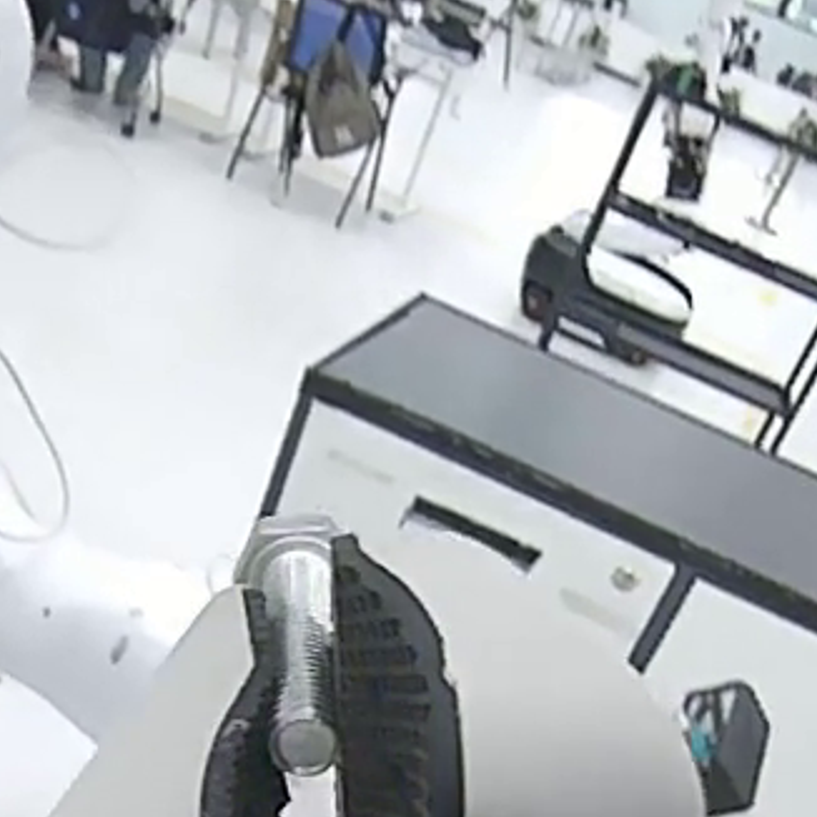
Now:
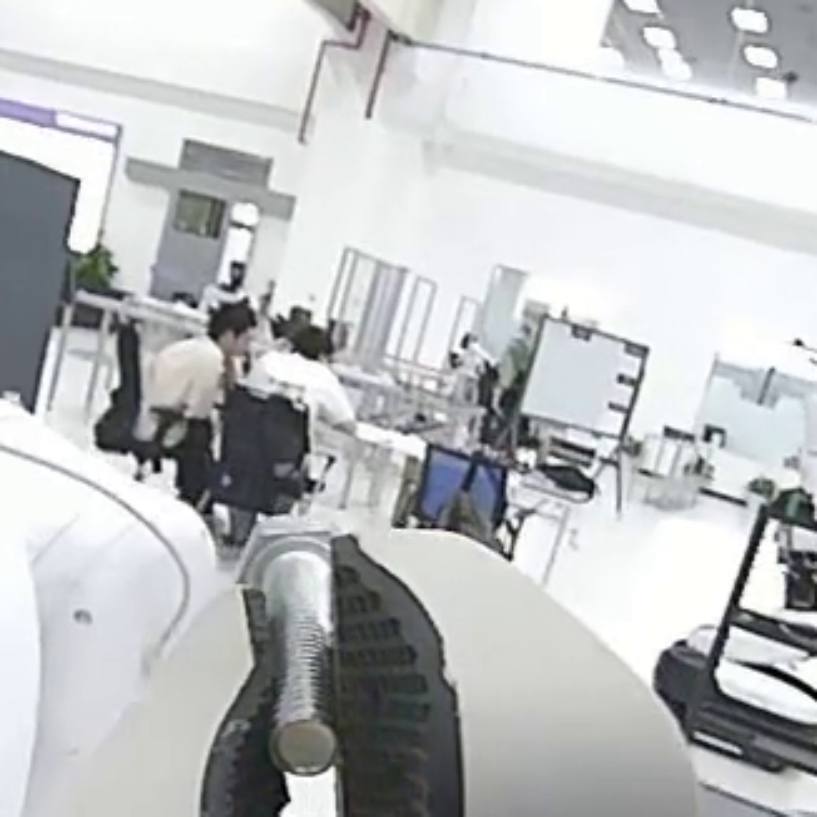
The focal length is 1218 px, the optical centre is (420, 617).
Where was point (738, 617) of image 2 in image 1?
[615, 201]
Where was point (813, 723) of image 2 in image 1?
[678, 318]
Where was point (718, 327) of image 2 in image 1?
out of view
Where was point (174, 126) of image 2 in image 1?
out of view
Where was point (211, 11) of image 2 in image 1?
out of view
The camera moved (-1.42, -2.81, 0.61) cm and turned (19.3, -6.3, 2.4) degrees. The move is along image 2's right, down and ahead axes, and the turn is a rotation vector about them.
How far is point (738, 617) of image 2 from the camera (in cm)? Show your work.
Match in image 1: (615, 201)
Lens distortion: small
Without the rotation = (615, 201) rotated by (-19.3, 6.3, -2.4) degrees = (733, 612)
Disparity in x = 733 - 738 = -5 px, too small to triangulate
Depth ~ 368.1 cm
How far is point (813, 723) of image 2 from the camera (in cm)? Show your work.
Match in image 1: (678, 318)
Lens distortion: small
Without the rotation = (678, 318) rotated by (-19.3, 6.3, -2.4) degrees = (810, 719)
Disparity in y = 719 - 723 = -4 px, too small to triangulate
Depth ~ 417.4 cm
